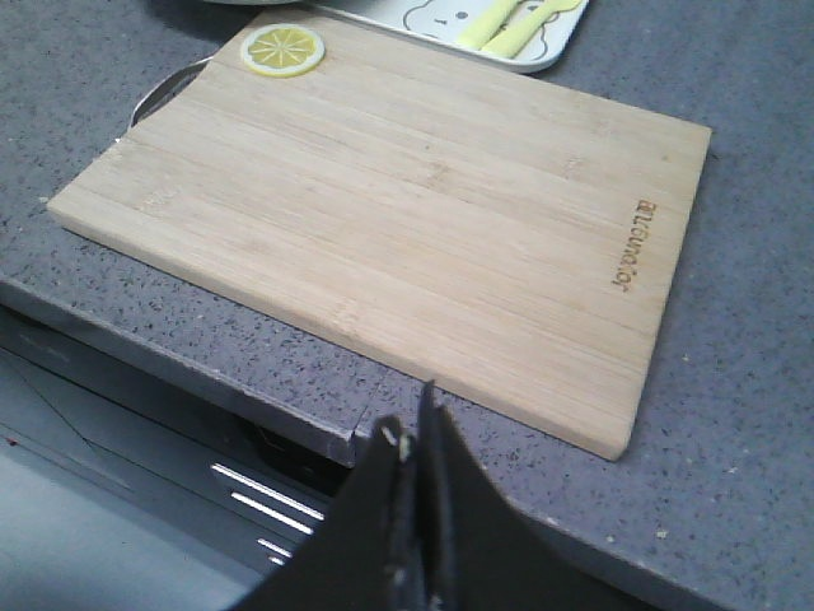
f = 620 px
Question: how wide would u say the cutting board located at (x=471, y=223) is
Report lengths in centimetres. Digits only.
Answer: 31.6

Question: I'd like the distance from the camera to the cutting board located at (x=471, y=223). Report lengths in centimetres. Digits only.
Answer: 34.8

